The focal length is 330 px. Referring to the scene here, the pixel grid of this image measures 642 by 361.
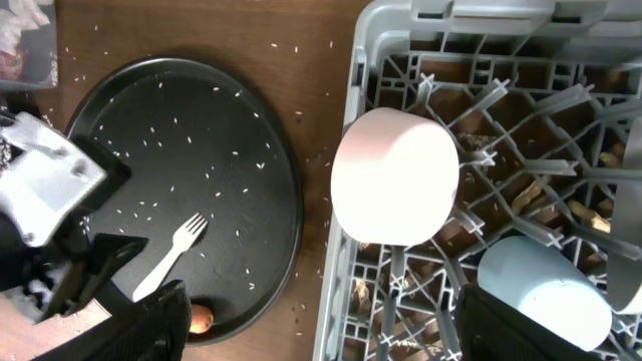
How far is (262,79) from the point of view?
0.38 meters

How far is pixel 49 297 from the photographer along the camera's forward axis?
22.7 cm

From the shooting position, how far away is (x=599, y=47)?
10.22 inches

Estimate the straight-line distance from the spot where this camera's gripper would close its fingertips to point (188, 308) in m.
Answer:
0.04

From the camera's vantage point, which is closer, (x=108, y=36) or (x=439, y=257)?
(x=439, y=257)

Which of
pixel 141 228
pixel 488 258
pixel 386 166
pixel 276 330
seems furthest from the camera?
pixel 141 228

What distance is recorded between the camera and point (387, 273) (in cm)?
34.7

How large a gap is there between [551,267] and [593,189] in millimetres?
113

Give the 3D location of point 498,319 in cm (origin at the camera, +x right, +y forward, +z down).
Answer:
(4.0, 7.2, 3.1)

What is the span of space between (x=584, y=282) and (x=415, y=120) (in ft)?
0.52

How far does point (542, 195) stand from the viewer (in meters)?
0.31

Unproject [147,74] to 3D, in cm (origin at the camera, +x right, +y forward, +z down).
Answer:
(-21.7, 41.1, -13.4)

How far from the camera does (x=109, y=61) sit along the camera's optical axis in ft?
1.44

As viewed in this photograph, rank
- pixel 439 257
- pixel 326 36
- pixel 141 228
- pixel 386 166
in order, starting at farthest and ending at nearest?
pixel 141 228
pixel 326 36
pixel 439 257
pixel 386 166

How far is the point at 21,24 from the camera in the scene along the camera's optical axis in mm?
431

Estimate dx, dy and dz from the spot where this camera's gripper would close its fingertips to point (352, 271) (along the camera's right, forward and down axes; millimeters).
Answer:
(37, 252, 63)

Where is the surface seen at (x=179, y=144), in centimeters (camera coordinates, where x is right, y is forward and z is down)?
(-17.7, 41.2, -4.4)

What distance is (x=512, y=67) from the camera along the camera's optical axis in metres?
0.31

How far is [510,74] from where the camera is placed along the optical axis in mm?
310

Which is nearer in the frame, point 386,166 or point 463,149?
point 386,166

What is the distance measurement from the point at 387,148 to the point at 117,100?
0.39 m

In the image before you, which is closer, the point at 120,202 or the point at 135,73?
the point at 135,73

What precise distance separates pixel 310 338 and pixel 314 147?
225 mm

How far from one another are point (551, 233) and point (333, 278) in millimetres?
168

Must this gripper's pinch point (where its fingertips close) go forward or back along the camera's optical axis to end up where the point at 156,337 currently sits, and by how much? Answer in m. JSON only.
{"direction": "back", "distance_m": 0.018}

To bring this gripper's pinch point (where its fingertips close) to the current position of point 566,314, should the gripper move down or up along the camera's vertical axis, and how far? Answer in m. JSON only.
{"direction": "down", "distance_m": 0.057}

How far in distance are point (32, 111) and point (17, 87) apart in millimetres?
47
